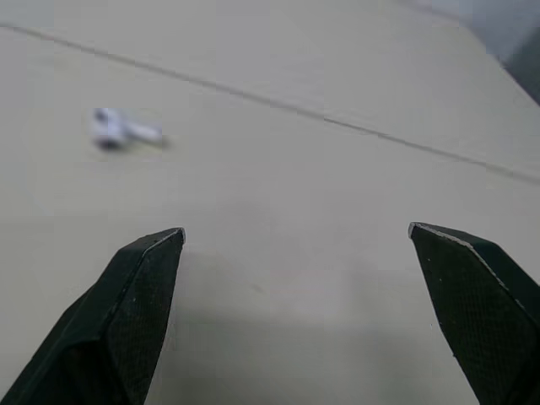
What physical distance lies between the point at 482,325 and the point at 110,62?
8.73 inches

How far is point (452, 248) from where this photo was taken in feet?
0.263

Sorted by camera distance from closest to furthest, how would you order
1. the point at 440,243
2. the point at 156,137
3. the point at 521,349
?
the point at 521,349
the point at 440,243
the point at 156,137

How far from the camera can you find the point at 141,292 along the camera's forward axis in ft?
0.229

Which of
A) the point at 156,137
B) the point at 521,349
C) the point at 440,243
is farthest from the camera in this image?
the point at 156,137

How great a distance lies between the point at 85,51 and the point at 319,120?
15.0cm

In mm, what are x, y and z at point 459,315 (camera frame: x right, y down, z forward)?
(45, 27, 78)

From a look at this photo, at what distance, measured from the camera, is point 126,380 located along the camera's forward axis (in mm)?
64

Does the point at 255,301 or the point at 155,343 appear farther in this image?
the point at 255,301

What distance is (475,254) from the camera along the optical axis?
0.235 ft

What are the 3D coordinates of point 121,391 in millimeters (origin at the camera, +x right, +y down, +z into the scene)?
(-29, 37, 63)

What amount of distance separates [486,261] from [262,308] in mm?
69

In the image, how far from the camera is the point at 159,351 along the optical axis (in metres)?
0.082

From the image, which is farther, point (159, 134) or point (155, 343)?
point (159, 134)

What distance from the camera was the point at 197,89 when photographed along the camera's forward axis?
19.9 centimetres

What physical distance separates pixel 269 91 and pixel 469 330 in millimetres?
177

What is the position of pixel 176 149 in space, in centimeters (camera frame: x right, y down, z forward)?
(-4.5, -2.5, 15.7)

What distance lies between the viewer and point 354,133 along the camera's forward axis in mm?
210

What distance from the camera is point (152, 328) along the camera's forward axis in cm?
7.6

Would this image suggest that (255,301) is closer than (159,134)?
Yes

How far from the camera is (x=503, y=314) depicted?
2.49 inches
